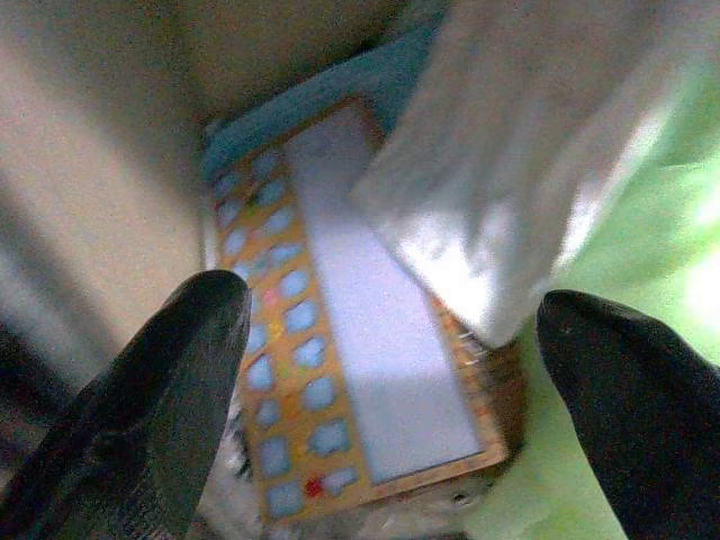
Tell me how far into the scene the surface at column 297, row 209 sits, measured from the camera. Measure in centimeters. Around 43.2 cm.
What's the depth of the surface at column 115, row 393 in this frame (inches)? Around 2.4 in.
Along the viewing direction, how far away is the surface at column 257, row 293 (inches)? Around 16.4 in.
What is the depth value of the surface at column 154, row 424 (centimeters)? Around 6.0 cm.
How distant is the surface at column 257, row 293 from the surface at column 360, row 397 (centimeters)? Around 13.6 cm.
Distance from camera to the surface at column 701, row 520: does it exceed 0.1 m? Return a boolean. False
